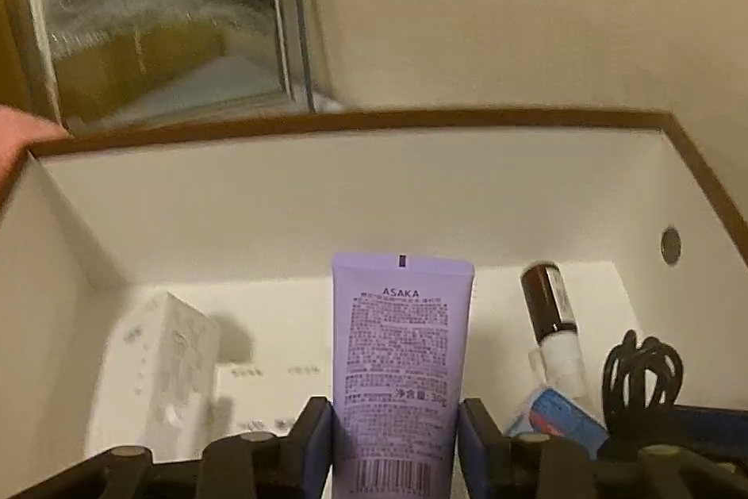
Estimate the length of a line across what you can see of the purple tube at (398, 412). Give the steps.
True span ~ 3.1 cm
Endpoints: (335, 412), (455, 413)
Span in the image = sqrt((455 - 335)**2 + (413 - 412)**2) = 120 px
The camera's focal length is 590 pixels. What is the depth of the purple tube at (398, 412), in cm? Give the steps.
Depth = focal length * true span / span in the image = 590 * 3.1 / 120 = 15.2 cm
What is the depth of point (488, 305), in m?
0.339
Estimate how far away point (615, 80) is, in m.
0.312
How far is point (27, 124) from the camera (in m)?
0.313
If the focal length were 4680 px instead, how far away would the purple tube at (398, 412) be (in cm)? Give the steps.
Depth = focal length * true span / span in the image = 4680 * 3.1 / 120 = 120.9 cm
